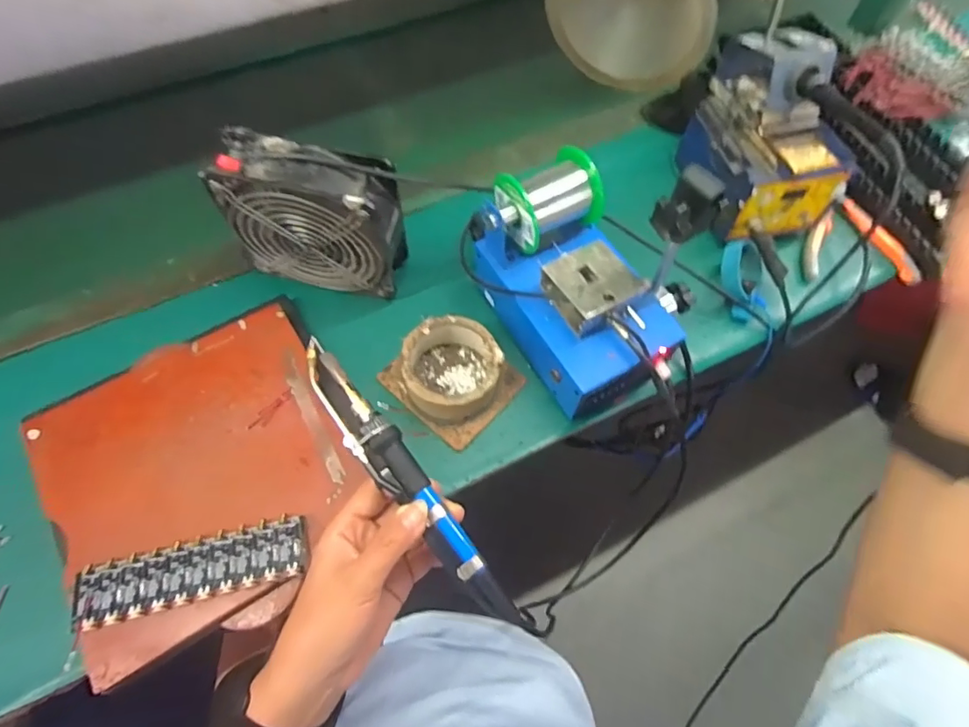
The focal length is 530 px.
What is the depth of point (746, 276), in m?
0.541
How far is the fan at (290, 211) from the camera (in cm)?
48.9
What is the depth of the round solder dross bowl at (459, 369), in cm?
49.2
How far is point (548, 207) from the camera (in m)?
0.448
